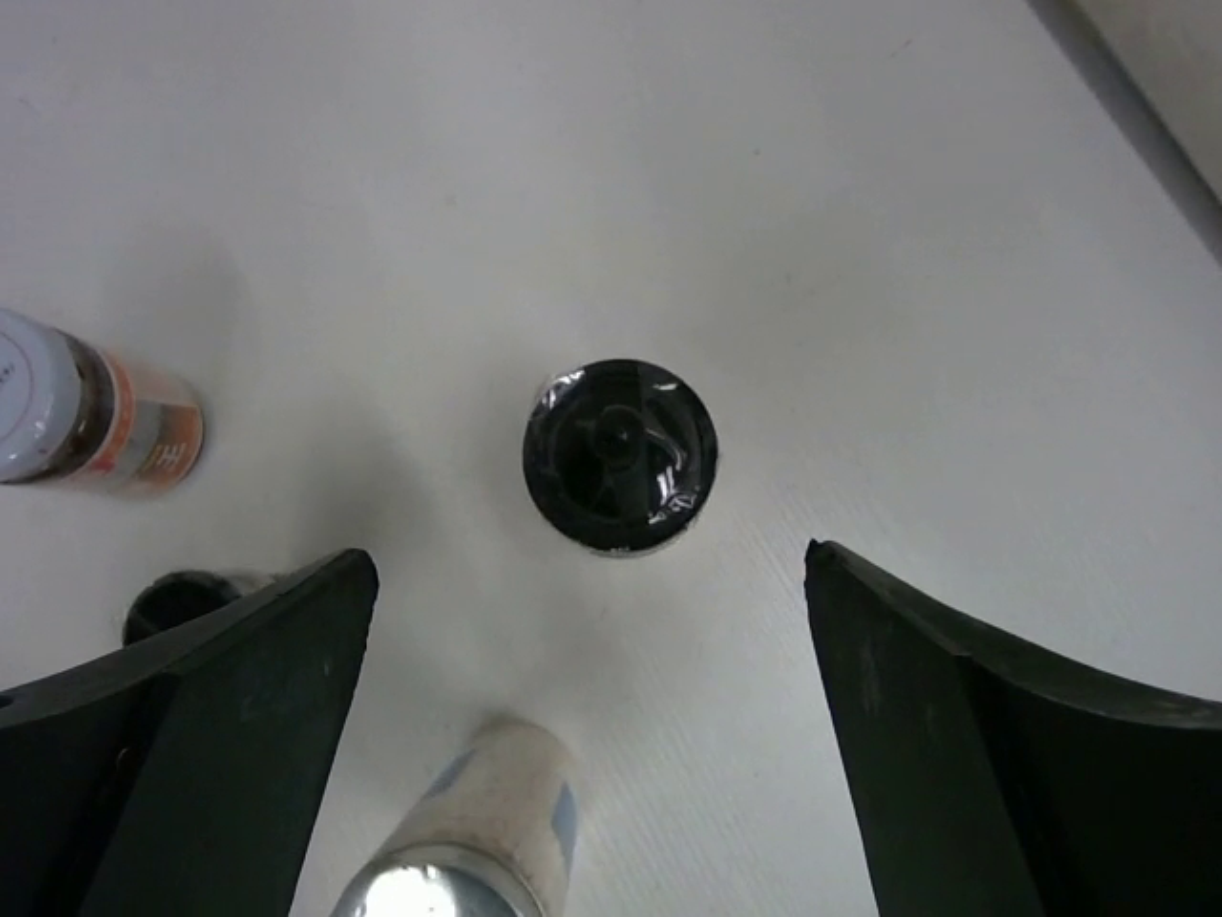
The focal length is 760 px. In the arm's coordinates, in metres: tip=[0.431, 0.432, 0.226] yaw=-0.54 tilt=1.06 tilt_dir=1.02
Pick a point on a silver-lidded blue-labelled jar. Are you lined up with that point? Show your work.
Silver-lidded blue-labelled jar: pixel (482, 849)
Spot straight below the gripper: (600, 587)
Gap right in the image: about -0.031 m
Gap up in the image: about -0.072 m
Image right, in the arm's axes = (cos(yaw), sin(yaw)) = (cos(-0.54), sin(-0.54)) = (0.858, -0.514)
Image up, in the arm's axes = (-sin(yaw), cos(yaw)) = (0.514, 0.858)
Move = gap right * image right + gap up * image up = -0.031 * (0.858, -0.514) + (-0.072) * (0.514, 0.858) = (-0.064, -0.046) m
New position = tip + move = (0.431, 0.432) + (-0.064, -0.046) = (0.367, 0.386) m
Distance to move = sqrt((-0.064)^2 + (-0.046)^2) = 0.079 m
Lined up (within 0.02 m)? 0.079 >= 0.02, so no
